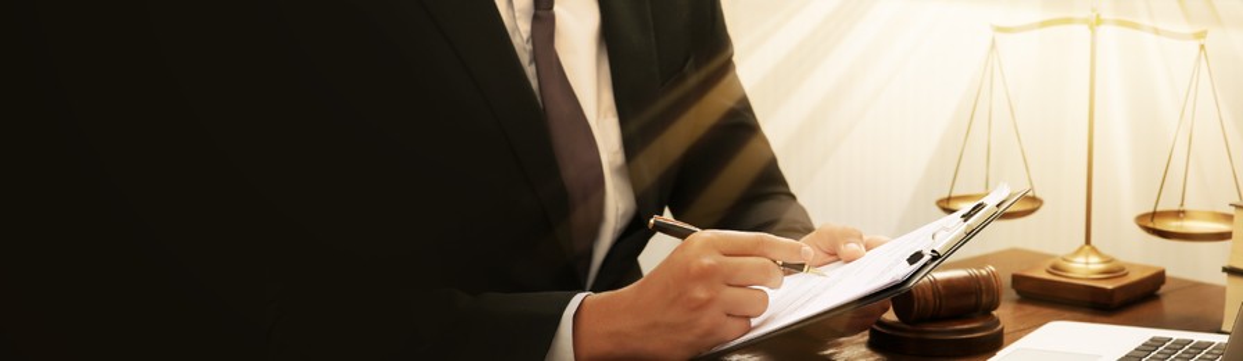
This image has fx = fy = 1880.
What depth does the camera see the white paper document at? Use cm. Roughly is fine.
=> 134 centimeters.
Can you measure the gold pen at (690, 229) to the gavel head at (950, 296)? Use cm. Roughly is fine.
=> 23 centimeters.
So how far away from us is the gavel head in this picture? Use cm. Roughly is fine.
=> 154 centimeters.
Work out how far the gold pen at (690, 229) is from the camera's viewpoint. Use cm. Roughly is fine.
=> 148 centimeters.
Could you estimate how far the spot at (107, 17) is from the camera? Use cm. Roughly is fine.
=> 149 centimeters.
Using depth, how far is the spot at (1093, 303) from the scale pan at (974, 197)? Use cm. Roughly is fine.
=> 35 centimeters.
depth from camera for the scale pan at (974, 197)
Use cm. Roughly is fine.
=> 208 centimeters.
